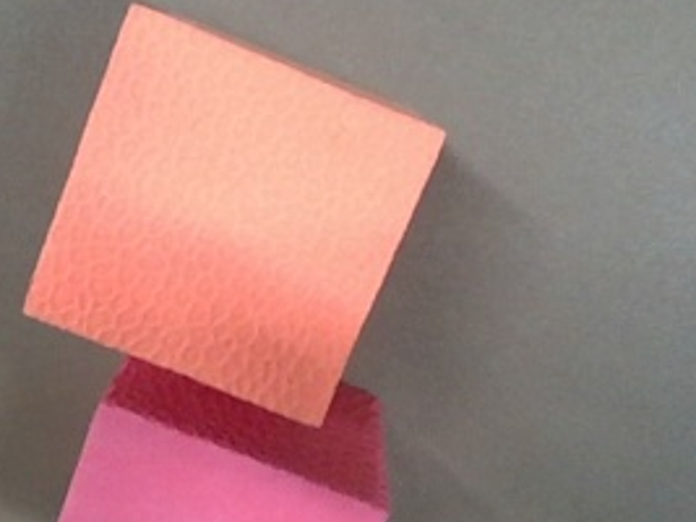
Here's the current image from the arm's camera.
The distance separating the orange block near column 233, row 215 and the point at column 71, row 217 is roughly 3 cm.
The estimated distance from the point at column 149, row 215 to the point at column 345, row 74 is 7 cm.
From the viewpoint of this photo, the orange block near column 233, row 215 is 18 cm away.
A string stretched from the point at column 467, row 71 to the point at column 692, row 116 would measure 5 cm.
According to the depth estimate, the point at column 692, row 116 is 24 cm from the camera.
